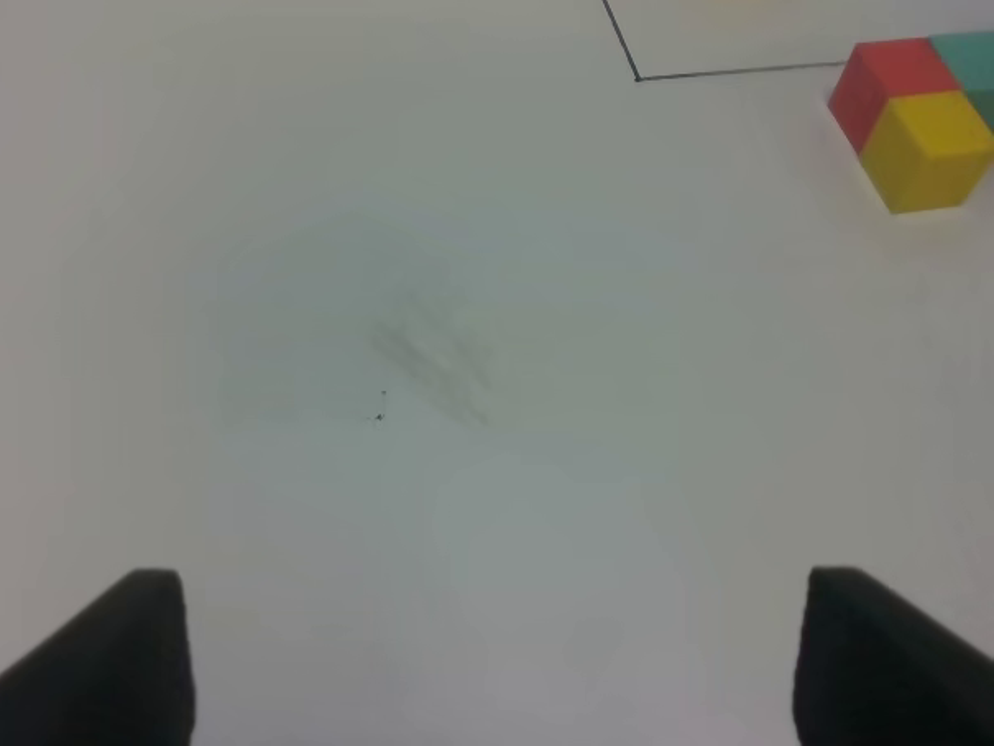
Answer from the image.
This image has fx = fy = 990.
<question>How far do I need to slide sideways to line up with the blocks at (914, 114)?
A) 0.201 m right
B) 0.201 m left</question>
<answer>A</answer>
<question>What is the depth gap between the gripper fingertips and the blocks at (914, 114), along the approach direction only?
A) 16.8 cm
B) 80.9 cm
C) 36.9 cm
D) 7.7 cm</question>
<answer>C</answer>
